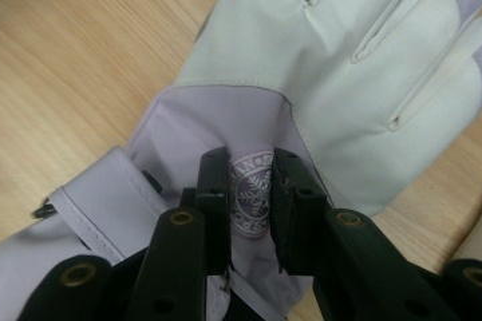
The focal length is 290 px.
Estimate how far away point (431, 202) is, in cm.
16.9
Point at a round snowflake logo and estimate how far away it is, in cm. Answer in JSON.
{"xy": [248, 195], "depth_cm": 10.4}
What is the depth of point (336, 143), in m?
0.146
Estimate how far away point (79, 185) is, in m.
0.097
